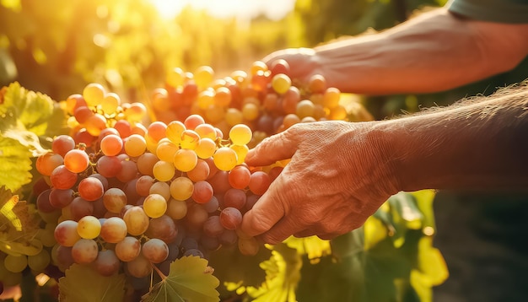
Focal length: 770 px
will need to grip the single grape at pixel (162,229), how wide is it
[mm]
23
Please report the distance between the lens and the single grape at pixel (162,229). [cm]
60.8
